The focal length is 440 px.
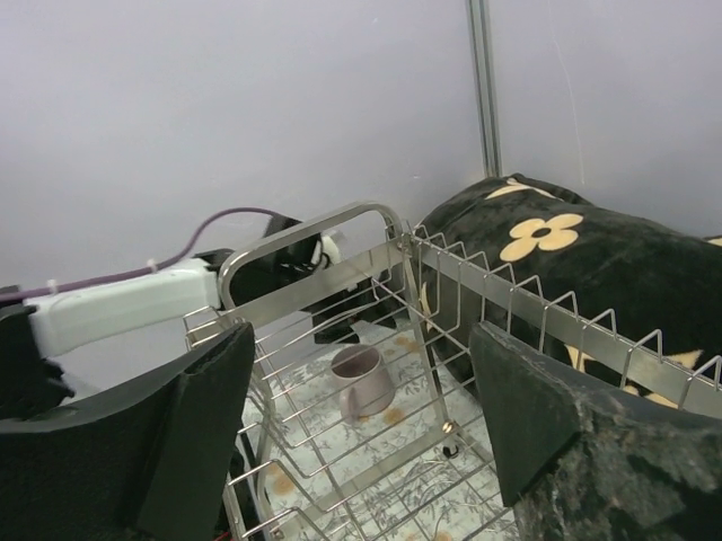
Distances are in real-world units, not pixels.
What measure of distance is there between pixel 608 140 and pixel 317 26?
52.6 centimetres

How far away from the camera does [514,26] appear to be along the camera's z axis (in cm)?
80.1

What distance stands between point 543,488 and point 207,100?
29.96 inches

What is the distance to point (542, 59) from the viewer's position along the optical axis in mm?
779

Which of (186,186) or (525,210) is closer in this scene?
(525,210)

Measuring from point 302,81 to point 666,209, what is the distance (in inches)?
24.92

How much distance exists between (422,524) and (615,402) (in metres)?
0.581

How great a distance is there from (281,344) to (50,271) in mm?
427

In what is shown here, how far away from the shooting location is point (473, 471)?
0.621 m

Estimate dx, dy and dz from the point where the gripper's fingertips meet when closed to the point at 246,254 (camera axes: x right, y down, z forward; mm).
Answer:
(-109, -38, 259)

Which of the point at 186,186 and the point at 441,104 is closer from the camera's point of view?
the point at 186,186

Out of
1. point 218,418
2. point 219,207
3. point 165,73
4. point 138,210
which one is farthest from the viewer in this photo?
point 219,207

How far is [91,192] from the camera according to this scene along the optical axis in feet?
2.257

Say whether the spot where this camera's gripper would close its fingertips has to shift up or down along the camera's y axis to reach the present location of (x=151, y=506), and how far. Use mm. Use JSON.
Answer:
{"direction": "down", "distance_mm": 24}

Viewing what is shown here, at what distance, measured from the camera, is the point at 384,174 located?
35.42 inches

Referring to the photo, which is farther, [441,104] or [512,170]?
[512,170]

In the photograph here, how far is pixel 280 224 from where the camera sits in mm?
567

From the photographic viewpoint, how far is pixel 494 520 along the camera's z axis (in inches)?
21.56

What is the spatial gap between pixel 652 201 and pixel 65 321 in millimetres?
817

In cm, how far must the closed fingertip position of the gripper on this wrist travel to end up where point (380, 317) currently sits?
49.0

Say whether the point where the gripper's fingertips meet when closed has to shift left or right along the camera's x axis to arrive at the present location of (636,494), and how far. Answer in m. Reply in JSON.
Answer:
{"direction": "right", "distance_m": 0.039}

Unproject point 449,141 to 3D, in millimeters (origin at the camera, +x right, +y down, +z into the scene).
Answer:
(180, -286, 939)

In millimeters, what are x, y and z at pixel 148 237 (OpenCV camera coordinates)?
(-369, -66, 748)

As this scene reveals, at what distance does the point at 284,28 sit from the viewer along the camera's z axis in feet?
2.368

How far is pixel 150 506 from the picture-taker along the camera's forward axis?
0.080 metres

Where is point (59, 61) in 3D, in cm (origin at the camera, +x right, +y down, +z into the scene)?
(-42.9, -30.1, 61.3)

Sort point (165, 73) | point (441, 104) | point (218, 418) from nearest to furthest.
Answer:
point (218, 418)
point (165, 73)
point (441, 104)
